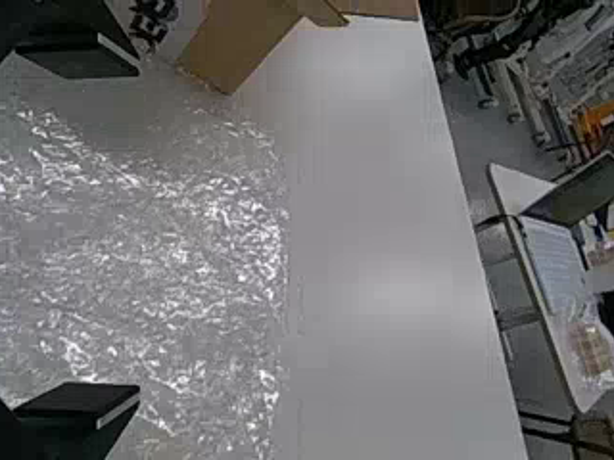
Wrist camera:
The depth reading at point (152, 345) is 0.233 metres.
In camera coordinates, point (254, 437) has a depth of 0.244 metres.
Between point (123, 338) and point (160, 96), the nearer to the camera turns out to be point (123, 338).
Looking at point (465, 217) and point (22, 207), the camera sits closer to point (22, 207).
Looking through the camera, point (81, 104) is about 0.253 metres away.
